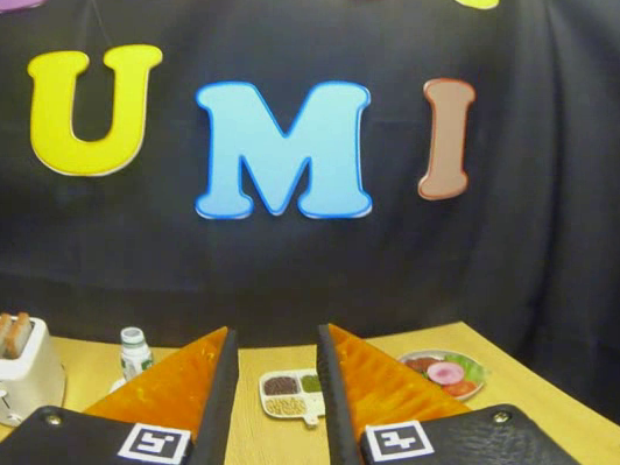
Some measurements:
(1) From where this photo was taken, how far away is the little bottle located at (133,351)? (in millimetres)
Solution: 512 mm
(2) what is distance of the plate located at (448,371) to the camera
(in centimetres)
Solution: 73.3 cm
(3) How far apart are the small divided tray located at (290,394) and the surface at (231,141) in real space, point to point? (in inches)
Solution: 22.3 in
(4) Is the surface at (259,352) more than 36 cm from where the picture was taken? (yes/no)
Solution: yes
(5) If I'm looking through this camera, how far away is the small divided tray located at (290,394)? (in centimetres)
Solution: 66.5 cm
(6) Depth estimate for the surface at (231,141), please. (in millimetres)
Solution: 703 mm
